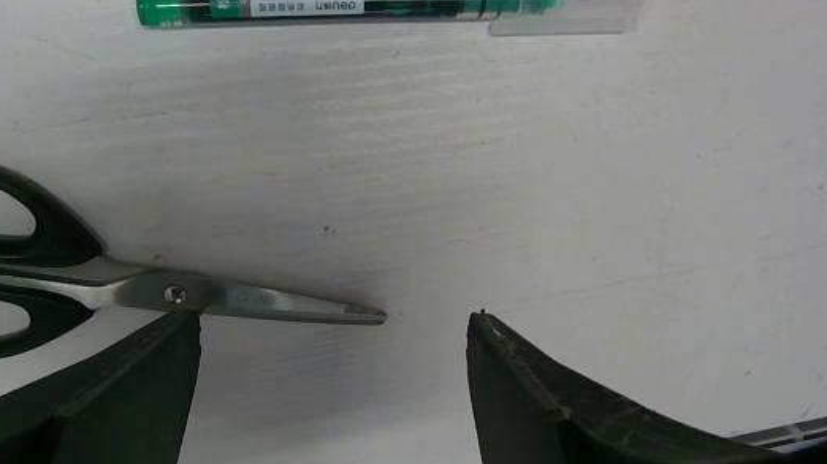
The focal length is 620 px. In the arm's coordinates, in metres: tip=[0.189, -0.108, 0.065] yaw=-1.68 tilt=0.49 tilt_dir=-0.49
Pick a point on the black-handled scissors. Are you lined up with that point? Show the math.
Black-handled scissors: pixel (53, 273)
Going straight down, the gripper lands at: (303, 235)
Offset right in the image ≈ -0.076 m
Offset up in the image ≈ -0.004 m
Image right, in the arm's axes = (cos(yaw), sin(yaw)) = (cos(-1.68), sin(-1.68)) = (-0.109, -0.994)
Image up, in the arm's axes = (-sin(yaw), cos(yaw)) = (0.994, -0.109)
Move = offset right × image right + offset up × image up = -0.076 × (-0.109, -0.994) + (-0.004) × (0.994, -0.109) = (0.004, 0.076) m
Goal = tip + move = (0.189, -0.108) + (0.004, 0.076) = (0.193, -0.032) m
Length of the move = √(0.004² + 0.076²) = 0.076 m
Lined up (within 0.02 m)? 0.076 ≥ 0.02, so no
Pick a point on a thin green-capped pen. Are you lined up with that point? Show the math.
Thin green-capped pen: pixel (560, 5)
Going straight down, the gripper lands at: (303, 235)
Offset right in the image ≈ 0.077 m
Offset up in the image ≈ 0.069 m
Image right, in the arm's axes = (cos(yaw), sin(yaw)) = (cos(-1.68), sin(-1.68)) = (-0.109, -0.994)
Image up, in the arm's axes = (-sin(yaw), cos(yaw)) = (0.994, -0.109)
Move = offset right × image right + offset up × image up = 0.077 × (-0.109, -0.994) + 0.069 × (0.994, -0.109) = (0.060, -0.084) m
Goal = tip + move = (0.189, -0.108) + (0.060, -0.084) = (0.249, -0.192) m
Length of the move = √(0.060² + (-0.084)²) = 0.103 m
Lined up (within 0.02 m)? 0.103 ≥ 0.02, so no
